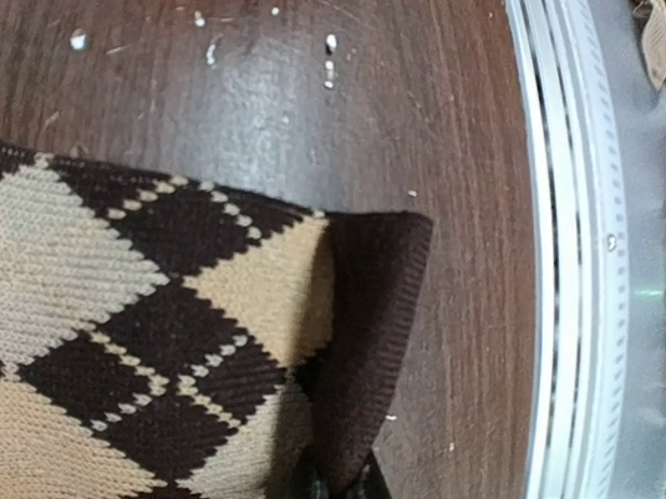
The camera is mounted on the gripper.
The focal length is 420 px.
Which of the two, point (x=468, y=18) or the metal table rail @ (x=576, y=248), is further from the camera? the metal table rail @ (x=576, y=248)
what depth is point (x=357, y=390) at
[inches] Roughly is fine. Say it as you would aloud. three inches
Depth ordering question: the argyle sock @ (x=110, y=337) in front of point (x=664, y=8) relative to the camera? yes
What distance separates point (x=422, y=103) from the camera? [inches] Roughly is fine. Say it as you would aloud. five inches
From where this photo was taken, how far away is point (x=203, y=112)? [inches] Roughly is fine. Say it as you would aloud. three inches
Find the distance between point (x=380, y=426) and the camera. [inches] Roughly is fine. Say it as you would aloud. three inches
